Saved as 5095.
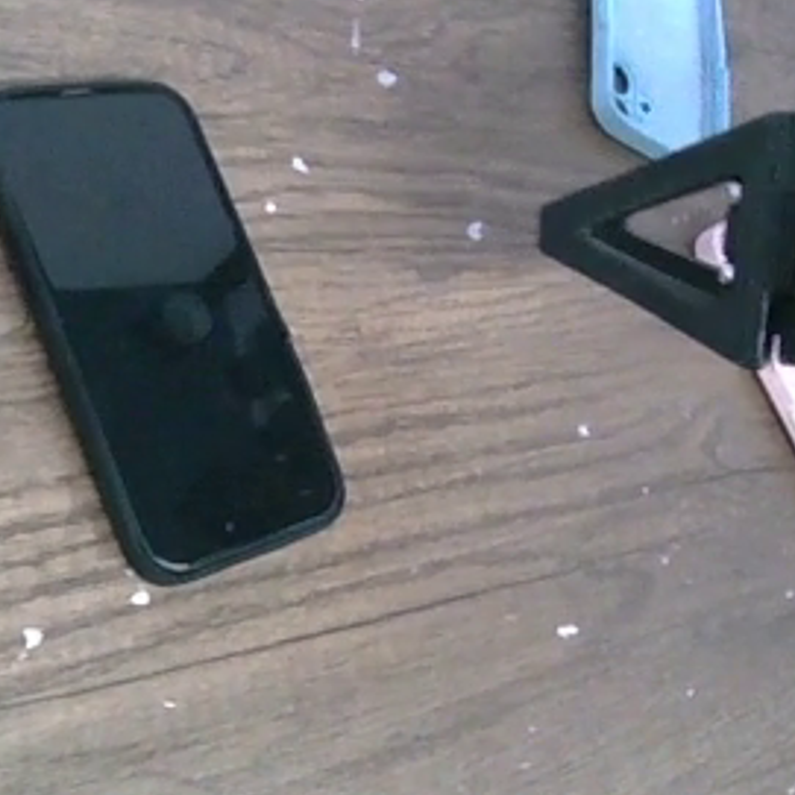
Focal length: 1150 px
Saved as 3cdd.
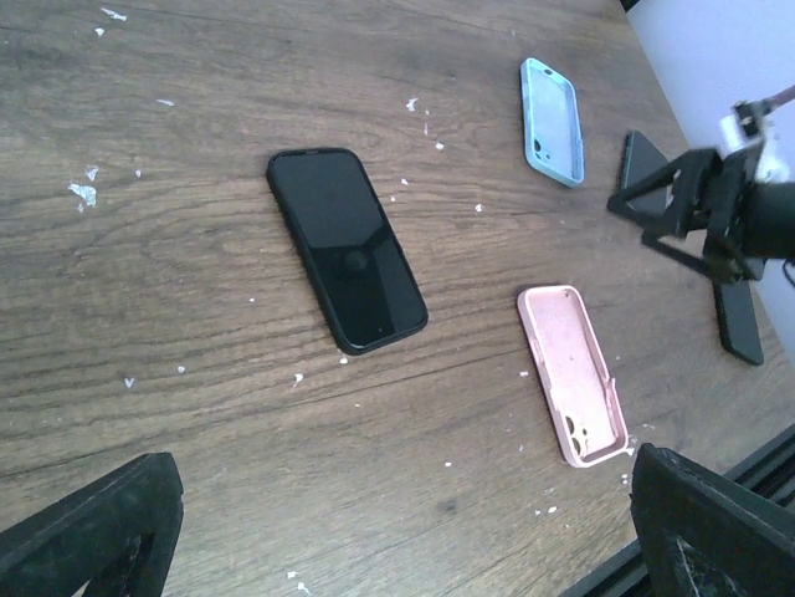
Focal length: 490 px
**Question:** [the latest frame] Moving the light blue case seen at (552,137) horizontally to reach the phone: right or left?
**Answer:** left

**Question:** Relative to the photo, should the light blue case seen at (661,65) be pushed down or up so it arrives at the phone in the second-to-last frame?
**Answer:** down

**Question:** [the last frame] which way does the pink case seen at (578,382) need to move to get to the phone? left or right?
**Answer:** left

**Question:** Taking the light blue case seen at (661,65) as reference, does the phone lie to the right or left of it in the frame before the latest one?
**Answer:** left

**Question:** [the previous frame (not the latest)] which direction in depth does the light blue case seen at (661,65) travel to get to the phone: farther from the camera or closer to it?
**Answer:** closer

